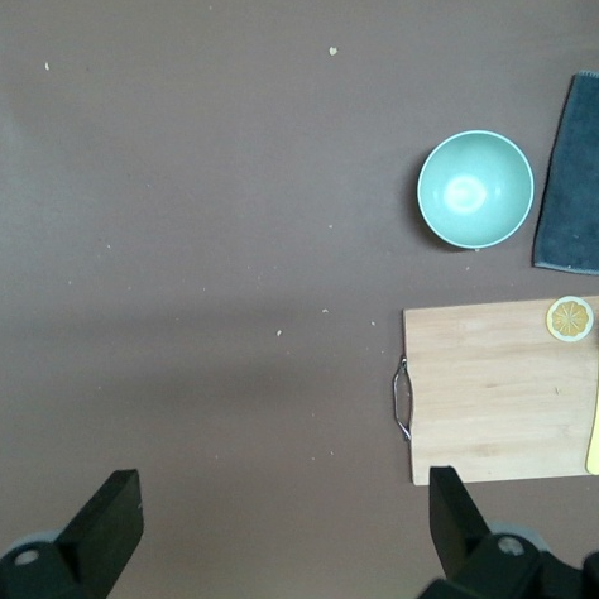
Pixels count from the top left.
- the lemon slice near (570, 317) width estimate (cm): 5.8
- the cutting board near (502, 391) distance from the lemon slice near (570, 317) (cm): 12.5
